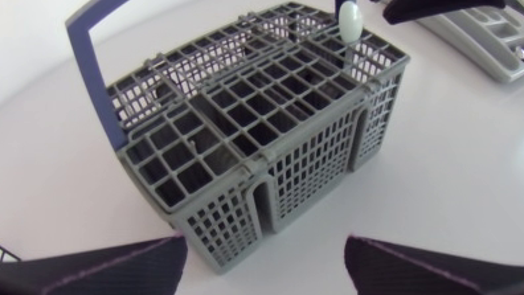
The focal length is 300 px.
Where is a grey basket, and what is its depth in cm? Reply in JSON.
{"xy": [253, 110], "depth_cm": 18.2}
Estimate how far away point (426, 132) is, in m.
0.315
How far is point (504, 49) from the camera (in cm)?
37.0
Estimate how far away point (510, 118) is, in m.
0.319
